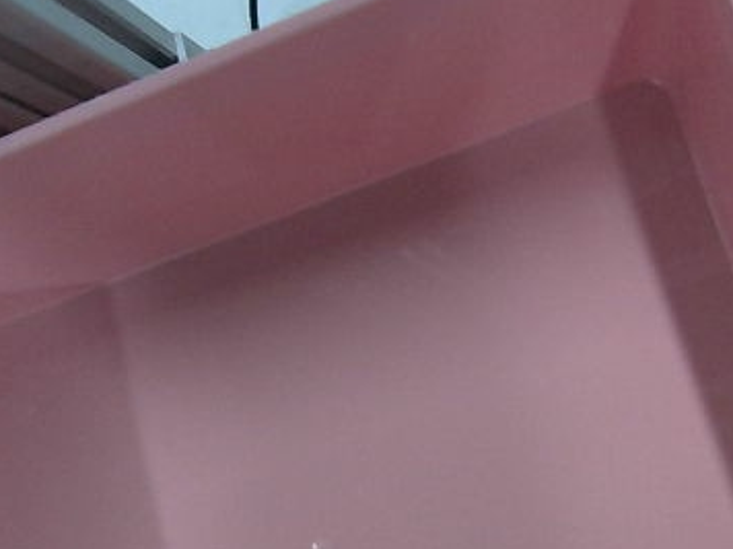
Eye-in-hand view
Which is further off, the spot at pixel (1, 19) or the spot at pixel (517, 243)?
the spot at pixel (517, 243)
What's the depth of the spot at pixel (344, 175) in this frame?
approx. 30.9 centimeters
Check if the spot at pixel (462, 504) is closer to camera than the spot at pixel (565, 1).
nope
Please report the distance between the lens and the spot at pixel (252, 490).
approx. 31.8 centimeters
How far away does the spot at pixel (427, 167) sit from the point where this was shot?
approx. 31.5 centimeters
